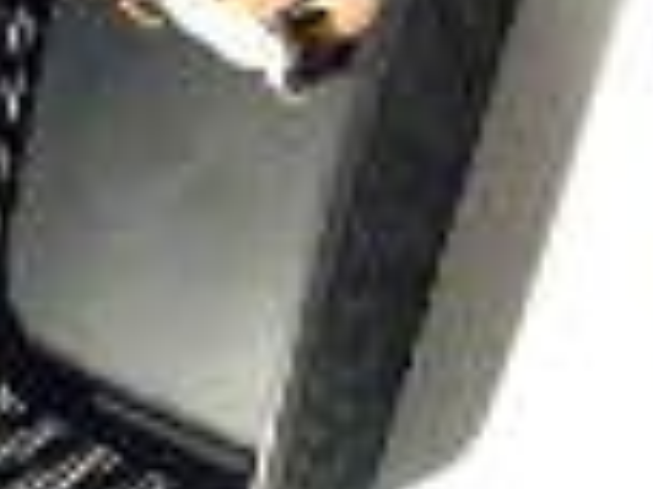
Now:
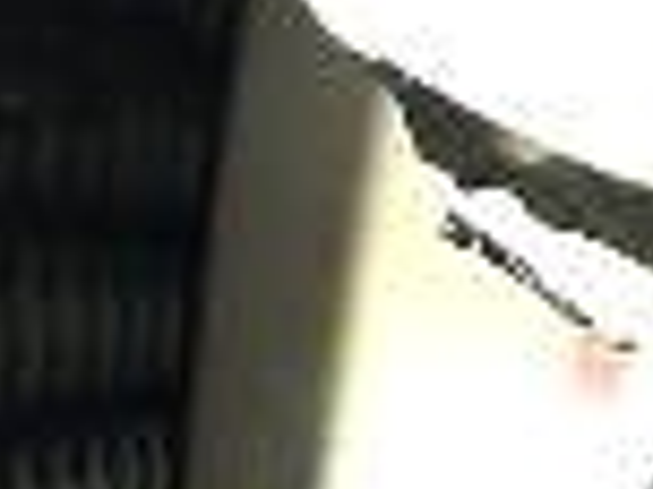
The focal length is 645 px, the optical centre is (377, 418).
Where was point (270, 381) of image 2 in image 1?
[507, 231]
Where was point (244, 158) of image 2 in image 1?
[504, 106]
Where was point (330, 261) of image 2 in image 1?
[556, 170]
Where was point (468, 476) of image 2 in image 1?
[623, 284]
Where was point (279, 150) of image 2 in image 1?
[528, 106]
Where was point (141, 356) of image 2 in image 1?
[447, 206]
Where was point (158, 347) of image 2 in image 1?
[452, 203]
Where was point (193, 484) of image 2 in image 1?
[437, 292]
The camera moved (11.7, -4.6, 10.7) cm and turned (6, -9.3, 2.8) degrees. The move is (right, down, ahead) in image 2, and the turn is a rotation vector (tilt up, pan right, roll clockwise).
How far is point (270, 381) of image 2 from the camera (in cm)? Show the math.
Match in image 1: (507, 231)
Lens distortion: too large to triangulate
Depth by eye ~ 14.8 cm
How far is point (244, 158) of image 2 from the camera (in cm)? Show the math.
Match in image 1: (504, 106)
Lens distortion: too large to triangulate
Depth by eye ~ 14.2 cm
